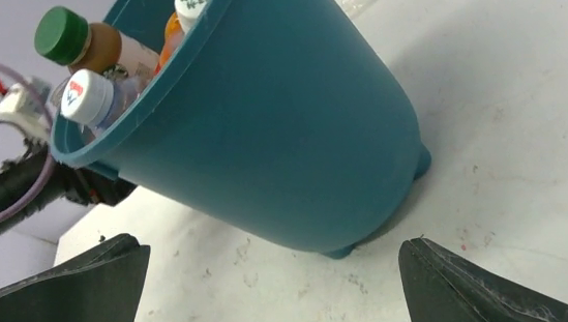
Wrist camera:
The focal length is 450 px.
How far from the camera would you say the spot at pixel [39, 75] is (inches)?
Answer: approx. 29.9in
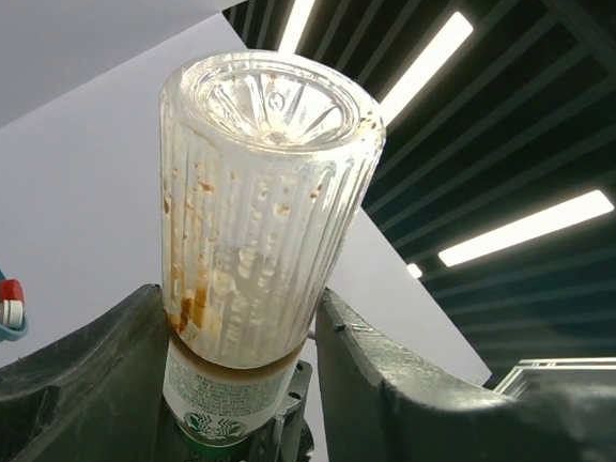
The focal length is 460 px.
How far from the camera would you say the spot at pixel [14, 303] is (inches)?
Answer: approx. 18.3in
